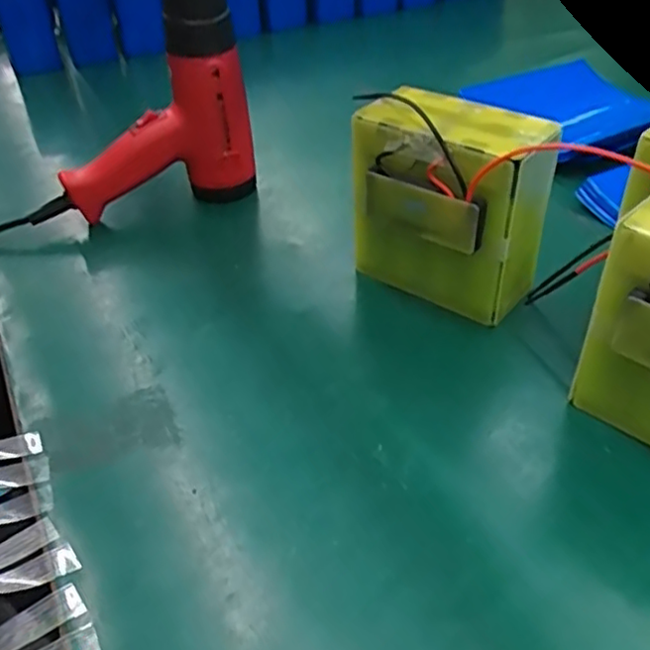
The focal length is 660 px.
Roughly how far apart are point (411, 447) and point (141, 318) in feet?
0.87

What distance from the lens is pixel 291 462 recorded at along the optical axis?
435mm

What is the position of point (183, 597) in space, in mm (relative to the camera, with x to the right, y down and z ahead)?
(-77, 148, 359)

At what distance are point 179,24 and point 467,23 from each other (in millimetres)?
884

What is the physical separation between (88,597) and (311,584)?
0.12 metres

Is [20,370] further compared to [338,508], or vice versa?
[20,370]

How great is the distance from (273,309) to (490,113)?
232 mm

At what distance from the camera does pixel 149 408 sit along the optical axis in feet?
1.59

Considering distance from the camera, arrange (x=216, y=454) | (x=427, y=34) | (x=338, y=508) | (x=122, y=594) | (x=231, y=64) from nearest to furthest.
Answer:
(x=122, y=594), (x=338, y=508), (x=216, y=454), (x=231, y=64), (x=427, y=34)

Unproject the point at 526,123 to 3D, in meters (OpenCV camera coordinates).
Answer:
(0.148, -0.148, 0.486)

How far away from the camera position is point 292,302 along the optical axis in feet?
1.86

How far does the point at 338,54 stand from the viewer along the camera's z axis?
1277mm

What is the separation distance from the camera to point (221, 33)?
62.9 cm

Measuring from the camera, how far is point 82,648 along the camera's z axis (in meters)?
0.34

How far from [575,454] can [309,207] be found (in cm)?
40.5

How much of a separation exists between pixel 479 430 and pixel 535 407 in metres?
0.05

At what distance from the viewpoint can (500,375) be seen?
0.50m

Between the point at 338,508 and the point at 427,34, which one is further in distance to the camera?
the point at 427,34

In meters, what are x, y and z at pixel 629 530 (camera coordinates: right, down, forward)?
(0.175, 0.118, 0.379)

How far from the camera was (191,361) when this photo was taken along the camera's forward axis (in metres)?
0.52

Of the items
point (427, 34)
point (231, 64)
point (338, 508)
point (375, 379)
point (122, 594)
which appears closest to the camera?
point (122, 594)

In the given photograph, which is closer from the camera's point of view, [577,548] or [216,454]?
[577,548]

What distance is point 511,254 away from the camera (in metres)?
0.50
